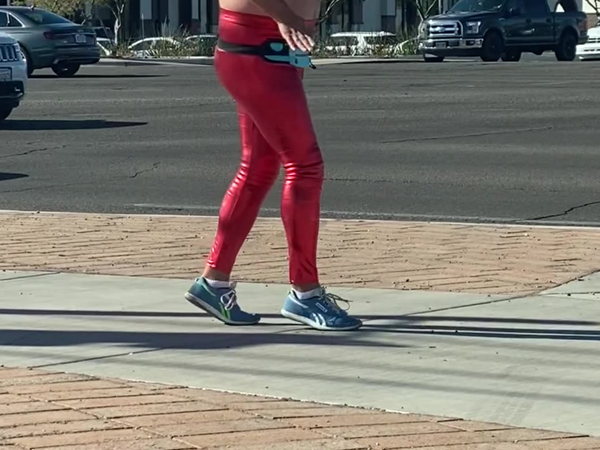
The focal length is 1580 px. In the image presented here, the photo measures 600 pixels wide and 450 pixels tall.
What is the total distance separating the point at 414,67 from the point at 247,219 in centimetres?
3339

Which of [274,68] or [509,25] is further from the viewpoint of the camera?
[509,25]

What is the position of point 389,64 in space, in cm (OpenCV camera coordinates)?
(252, -453, 4440)

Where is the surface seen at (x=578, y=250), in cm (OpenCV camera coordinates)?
(160, 15, 904)

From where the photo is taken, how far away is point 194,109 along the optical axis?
2208cm

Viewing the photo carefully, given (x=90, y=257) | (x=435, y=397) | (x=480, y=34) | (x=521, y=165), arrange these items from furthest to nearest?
(x=480, y=34) > (x=521, y=165) > (x=90, y=257) > (x=435, y=397)

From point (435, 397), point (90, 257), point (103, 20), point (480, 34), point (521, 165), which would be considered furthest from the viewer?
point (103, 20)

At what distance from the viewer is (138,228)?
1029 cm

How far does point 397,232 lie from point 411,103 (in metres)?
13.0

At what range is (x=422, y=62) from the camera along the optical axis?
1789 inches

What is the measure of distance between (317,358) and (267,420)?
3.65 feet

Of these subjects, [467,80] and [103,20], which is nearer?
[467,80]

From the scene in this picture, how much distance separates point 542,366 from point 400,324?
1036 millimetres

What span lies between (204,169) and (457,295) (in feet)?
23.0

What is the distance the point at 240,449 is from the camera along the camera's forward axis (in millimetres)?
4704

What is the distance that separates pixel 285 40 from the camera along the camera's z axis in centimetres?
650

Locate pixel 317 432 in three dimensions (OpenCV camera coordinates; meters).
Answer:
(0.05, 0.65, 4.91)

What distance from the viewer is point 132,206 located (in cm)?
1194

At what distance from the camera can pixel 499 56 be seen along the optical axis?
44.6m

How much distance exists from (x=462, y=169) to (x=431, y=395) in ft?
28.5

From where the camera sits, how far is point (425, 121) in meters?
19.5

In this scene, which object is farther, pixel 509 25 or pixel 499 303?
pixel 509 25

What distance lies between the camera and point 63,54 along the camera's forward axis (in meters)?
33.8
